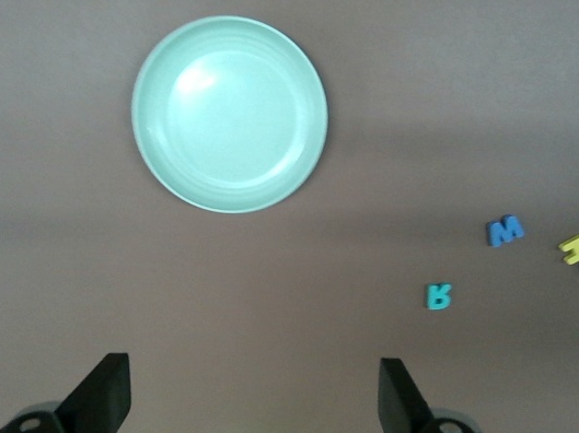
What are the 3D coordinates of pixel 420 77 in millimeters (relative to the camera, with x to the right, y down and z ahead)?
(143, -152, 463)

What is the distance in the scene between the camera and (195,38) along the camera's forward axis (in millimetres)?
426

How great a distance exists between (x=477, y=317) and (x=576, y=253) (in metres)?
0.142

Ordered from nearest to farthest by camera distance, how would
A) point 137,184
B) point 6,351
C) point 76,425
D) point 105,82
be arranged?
point 76,425 → point 105,82 → point 137,184 → point 6,351

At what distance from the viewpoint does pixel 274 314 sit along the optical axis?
53.3 cm

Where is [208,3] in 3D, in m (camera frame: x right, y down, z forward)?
(-0.083, -0.218, 0.430)

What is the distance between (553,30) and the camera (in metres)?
0.458

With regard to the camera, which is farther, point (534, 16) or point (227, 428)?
point (227, 428)

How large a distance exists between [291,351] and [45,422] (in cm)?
45.9

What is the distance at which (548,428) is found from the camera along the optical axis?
61.2 cm

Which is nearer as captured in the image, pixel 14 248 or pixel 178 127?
pixel 178 127

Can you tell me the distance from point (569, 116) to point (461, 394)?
15.05 inches

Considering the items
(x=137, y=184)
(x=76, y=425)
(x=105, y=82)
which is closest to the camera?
(x=76, y=425)

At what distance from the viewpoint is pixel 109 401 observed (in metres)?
0.134

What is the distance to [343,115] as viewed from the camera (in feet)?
1.542

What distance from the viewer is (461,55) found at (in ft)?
1.508

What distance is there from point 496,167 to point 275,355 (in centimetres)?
35.6

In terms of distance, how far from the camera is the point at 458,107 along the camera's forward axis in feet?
1.559

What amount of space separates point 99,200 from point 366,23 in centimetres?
35.2

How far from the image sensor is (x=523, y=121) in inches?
19.08

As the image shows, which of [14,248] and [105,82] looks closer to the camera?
[105,82]

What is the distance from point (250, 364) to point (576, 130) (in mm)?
485

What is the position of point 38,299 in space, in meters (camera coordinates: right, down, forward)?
(-0.306, 0.101, 0.508)
